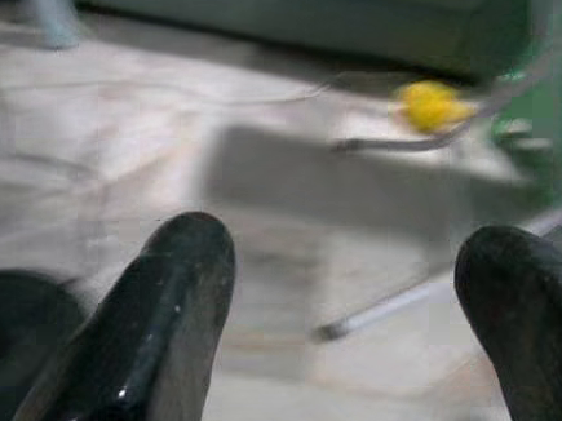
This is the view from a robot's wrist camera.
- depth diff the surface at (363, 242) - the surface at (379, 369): 16.0 centimeters.
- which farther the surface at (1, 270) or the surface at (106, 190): The surface at (106, 190).
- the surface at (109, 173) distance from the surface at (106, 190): 4.7 centimeters.
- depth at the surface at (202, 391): 8.8 centimeters.
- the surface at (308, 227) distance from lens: 99.2 centimeters.
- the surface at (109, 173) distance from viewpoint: 101.6 centimeters.
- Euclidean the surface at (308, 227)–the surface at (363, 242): 10.8 centimeters.
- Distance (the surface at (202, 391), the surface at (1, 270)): 86.7 centimeters.
